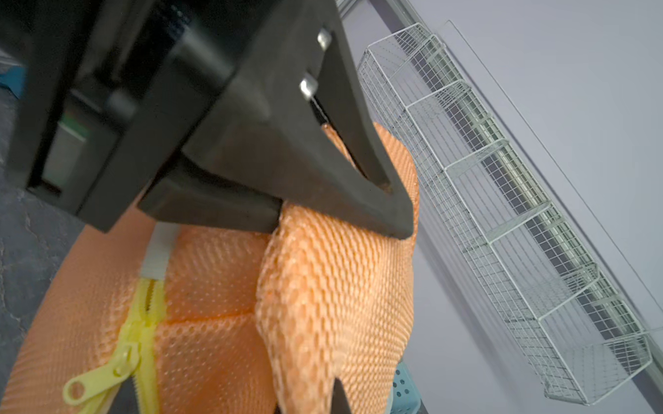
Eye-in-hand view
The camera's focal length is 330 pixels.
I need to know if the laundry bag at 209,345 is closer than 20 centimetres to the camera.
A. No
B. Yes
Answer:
B
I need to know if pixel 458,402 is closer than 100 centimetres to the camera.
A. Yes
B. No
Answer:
A
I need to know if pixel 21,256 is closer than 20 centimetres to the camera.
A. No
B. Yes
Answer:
A
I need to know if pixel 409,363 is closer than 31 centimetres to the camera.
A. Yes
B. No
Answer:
B
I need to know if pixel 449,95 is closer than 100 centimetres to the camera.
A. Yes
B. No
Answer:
A
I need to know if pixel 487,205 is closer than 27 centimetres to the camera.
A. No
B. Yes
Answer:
A
